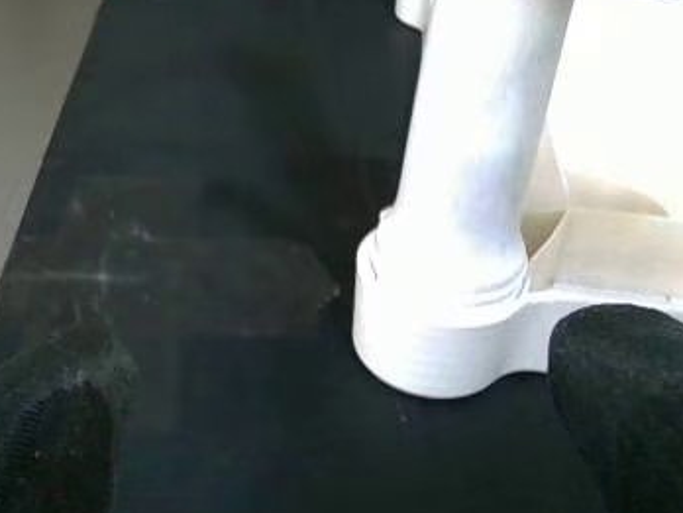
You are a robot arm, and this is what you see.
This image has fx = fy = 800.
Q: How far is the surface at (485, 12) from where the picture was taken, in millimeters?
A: approximately 217 mm
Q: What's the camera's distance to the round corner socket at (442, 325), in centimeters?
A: approximately 27 cm
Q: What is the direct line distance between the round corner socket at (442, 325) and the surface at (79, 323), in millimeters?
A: approximately 135 mm
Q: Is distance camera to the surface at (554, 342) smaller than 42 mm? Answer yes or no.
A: no
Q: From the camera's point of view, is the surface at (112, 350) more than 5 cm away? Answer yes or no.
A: yes
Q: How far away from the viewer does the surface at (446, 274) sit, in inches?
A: approximately 11 in
